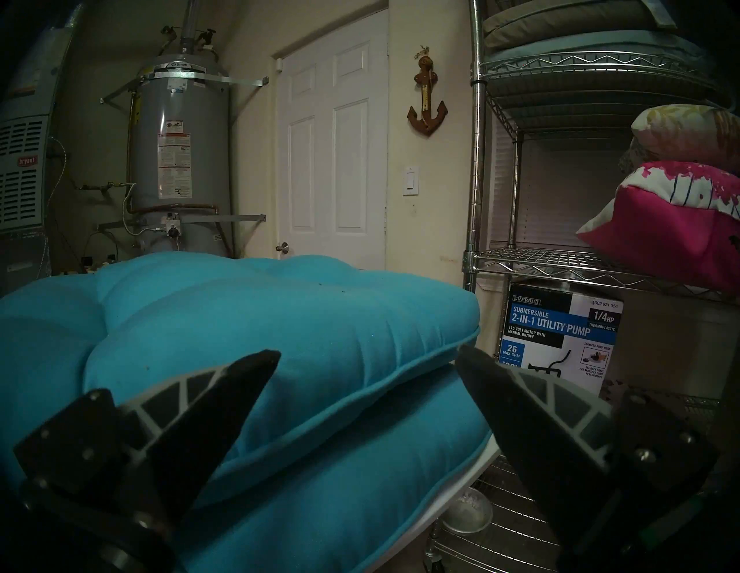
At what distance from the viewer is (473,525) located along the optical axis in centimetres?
69.3

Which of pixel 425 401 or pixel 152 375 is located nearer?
pixel 152 375

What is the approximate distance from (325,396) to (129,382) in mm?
90

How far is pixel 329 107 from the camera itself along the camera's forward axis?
1.321 metres

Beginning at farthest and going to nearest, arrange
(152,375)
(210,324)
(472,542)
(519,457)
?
(472,542)
(210,324)
(152,375)
(519,457)

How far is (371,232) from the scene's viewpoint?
1288 millimetres

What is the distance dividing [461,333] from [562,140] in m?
0.964

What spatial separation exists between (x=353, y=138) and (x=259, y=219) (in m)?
0.803

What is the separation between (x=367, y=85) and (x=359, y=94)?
54 millimetres

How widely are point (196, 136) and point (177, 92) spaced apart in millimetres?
278

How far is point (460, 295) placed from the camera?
0.307 m

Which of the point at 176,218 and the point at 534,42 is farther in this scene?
the point at 176,218

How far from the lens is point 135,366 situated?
100 millimetres

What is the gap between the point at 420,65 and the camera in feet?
3.244

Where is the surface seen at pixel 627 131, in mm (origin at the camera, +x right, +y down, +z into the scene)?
(702, -416, 602)

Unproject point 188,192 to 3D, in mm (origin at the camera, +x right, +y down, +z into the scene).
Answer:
(-1030, -532, 1503)

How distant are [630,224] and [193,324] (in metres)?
0.415

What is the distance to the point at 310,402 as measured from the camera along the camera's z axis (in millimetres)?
141

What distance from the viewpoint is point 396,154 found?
1.137 metres

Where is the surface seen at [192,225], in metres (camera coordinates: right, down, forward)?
(-1.009, -0.339, 1.530)

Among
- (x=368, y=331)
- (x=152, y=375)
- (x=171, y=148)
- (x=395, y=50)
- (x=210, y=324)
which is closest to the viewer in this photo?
(x=152, y=375)

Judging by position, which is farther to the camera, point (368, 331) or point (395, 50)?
point (395, 50)

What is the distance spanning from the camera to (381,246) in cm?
126.6
